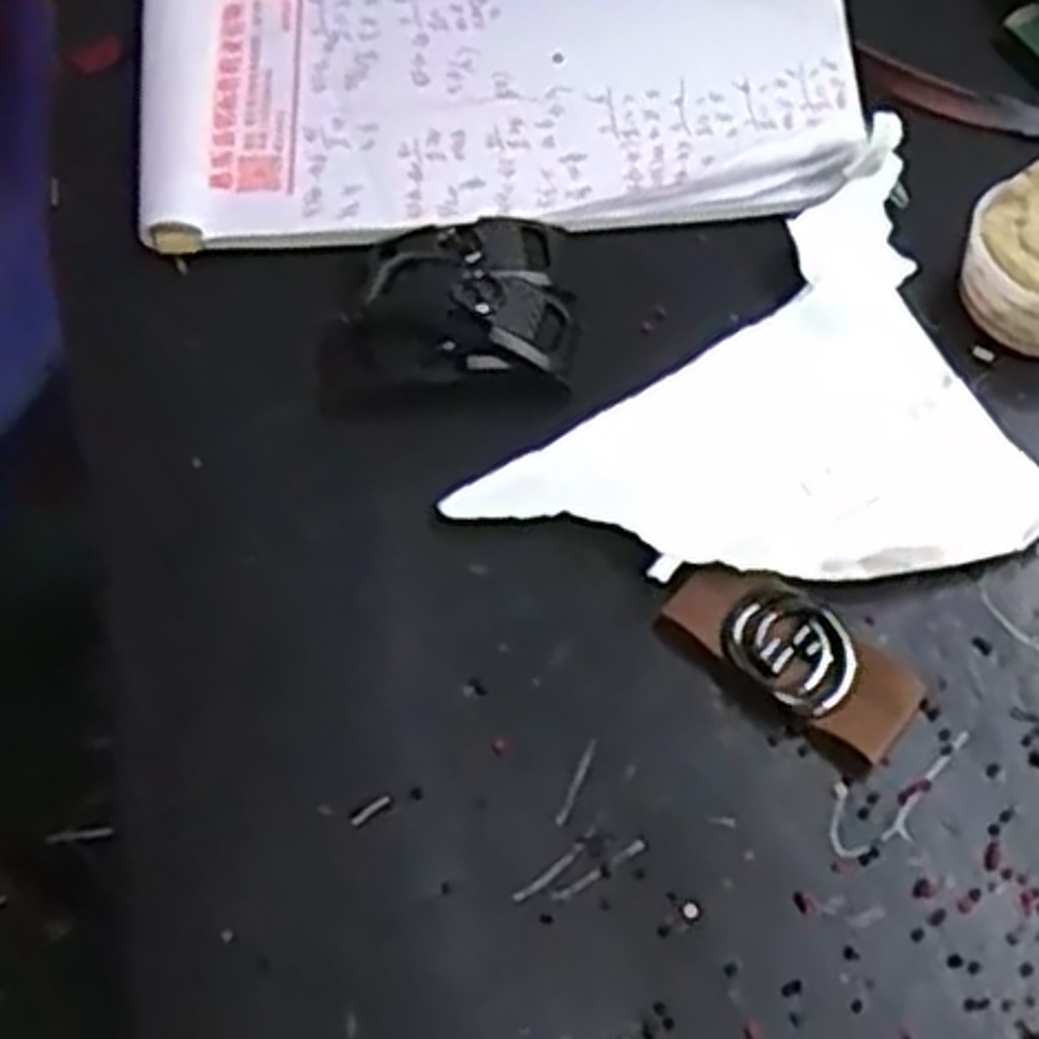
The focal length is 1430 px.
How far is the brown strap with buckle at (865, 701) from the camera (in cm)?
35.4
